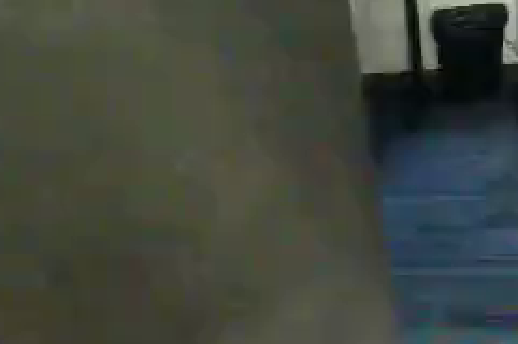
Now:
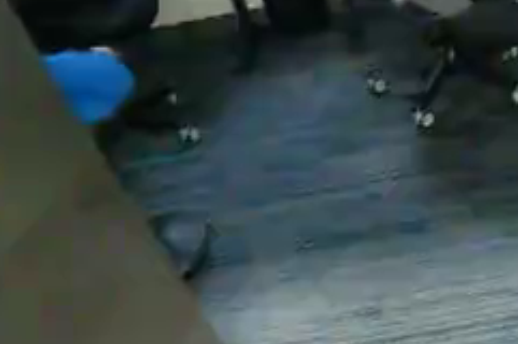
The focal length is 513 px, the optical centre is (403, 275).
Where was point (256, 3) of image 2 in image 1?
[432, 65]
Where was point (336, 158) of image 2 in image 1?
[497, 229]
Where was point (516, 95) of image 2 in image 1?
out of view
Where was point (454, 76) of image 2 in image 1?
out of view
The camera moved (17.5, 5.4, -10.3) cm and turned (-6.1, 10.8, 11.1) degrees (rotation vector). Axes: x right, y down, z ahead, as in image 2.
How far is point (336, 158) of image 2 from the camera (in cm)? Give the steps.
Match in image 1: (497, 229)
Lens distortion: small
Without the rotation = (497, 229) rotated by (6.1, -10.8, -11.1) degrees = (385, 166)
Disparity in x = 385 - 336 = 49 px
Pixels from centre = 385 - 403 = -18 px
Depth = (focal length * move right - pixels from centre * move ahead) / disparity = (513 * 17.5 - (-18) * (-10.3)) / 49 = (8977.5 - 185.4) / 49 = 8792.1 / 49 = 179.4 cm
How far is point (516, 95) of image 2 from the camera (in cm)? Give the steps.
Match in image 1: out of view, so can't triangulate
Depth by eye: about 190.1 cm
